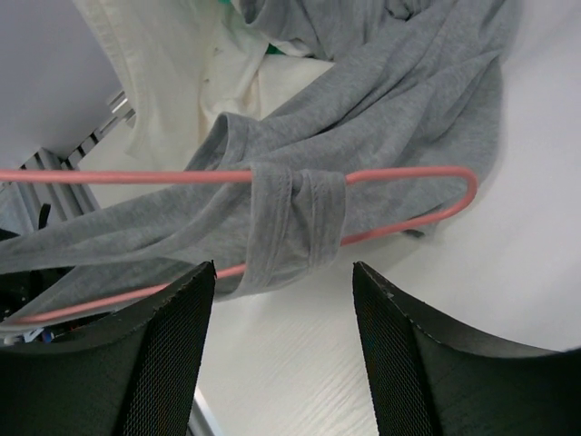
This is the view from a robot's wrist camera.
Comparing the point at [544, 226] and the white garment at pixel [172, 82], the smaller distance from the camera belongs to the point at [544, 226].
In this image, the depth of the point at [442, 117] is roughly 0.33 metres.
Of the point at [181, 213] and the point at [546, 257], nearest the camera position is the point at [181, 213].
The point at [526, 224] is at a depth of 0.29 metres.
